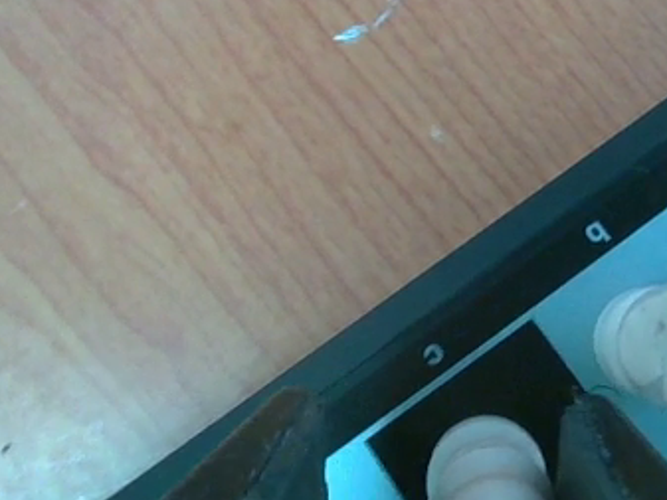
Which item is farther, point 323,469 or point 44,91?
point 44,91

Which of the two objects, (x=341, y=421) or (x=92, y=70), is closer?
(x=341, y=421)

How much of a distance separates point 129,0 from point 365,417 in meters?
0.091

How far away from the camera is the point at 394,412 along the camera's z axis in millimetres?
121

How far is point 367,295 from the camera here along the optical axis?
0.458 feet

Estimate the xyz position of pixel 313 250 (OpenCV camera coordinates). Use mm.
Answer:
(-3, 0, 142)

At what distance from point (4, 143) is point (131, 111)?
2.4cm

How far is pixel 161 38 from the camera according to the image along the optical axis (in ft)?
0.491

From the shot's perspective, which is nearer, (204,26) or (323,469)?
(323,469)

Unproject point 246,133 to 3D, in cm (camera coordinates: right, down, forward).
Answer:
(-1.6, -2.2, 14.6)

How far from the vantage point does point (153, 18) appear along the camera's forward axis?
5.92 inches

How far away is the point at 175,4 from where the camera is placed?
0.150 metres

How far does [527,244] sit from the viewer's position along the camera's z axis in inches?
4.71

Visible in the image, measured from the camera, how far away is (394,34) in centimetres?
14.3

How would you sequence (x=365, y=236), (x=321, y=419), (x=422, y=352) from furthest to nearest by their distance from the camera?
1. (x=365, y=236)
2. (x=422, y=352)
3. (x=321, y=419)

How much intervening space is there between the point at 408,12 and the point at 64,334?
8.6cm

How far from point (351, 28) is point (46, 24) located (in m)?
0.059

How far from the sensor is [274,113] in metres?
0.145

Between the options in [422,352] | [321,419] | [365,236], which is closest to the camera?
[321,419]

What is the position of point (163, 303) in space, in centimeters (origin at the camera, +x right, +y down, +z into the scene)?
(-3.0, 0.9, 14.5)

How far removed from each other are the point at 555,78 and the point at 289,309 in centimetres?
6.4

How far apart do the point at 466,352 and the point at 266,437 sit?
0.047 meters

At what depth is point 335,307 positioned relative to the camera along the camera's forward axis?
140 mm
